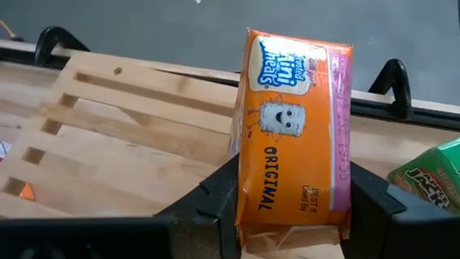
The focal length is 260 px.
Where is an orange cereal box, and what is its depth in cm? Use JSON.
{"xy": [290, 119], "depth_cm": 8.0}
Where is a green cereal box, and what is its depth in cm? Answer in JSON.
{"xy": [449, 176], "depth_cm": 25.1}
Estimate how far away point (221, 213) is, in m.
0.061
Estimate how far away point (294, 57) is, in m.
0.087
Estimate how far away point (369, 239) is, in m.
0.069
